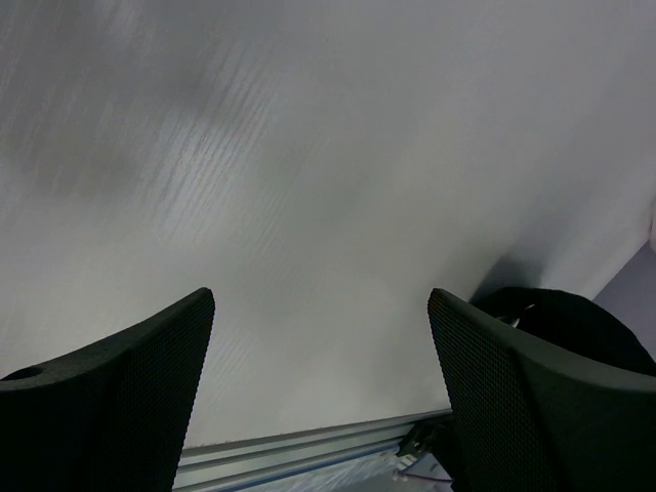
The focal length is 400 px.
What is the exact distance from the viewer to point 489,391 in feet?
0.325

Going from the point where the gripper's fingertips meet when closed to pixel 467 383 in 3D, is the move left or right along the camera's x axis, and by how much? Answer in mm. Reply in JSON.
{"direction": "right", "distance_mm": 43}

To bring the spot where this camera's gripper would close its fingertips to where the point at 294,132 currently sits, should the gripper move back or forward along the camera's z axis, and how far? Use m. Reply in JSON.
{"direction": "forward", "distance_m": 0.036}

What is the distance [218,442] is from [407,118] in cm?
26.9

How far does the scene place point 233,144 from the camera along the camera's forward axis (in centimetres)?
17.2

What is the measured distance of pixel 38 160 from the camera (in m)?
0.136

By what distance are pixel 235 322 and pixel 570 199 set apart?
0.351 meters

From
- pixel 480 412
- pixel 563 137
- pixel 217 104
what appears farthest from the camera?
pixel 563 137

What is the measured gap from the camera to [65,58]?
4.90 inches

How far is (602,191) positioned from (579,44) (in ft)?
0.751

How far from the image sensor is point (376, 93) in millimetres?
197

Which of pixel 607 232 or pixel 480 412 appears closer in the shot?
pixel 480 412

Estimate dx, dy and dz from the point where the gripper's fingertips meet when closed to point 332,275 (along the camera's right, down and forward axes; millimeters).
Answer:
(6, -1, 113)

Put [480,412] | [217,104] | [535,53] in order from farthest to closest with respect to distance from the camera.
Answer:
[535,53]
[217,104]
[480,412]

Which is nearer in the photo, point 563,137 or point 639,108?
point 563,137

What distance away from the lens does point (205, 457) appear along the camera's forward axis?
309mm

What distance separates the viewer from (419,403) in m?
0.517

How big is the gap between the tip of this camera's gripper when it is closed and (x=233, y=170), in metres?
0.072

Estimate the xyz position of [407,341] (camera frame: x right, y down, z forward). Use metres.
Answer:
(0.075, 0.090, 0.385)

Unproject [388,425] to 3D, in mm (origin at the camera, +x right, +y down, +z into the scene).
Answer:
(75, 222, 502)

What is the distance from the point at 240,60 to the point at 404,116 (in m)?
0.097

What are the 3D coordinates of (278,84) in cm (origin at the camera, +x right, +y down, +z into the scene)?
(-2.1, -6.8, 16.7)

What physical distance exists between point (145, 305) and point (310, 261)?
9.4 centimetres

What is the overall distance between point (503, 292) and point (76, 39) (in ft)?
1.366

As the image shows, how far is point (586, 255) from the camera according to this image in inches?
21.29

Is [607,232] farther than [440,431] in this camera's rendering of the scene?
No

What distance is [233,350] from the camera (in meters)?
0.252
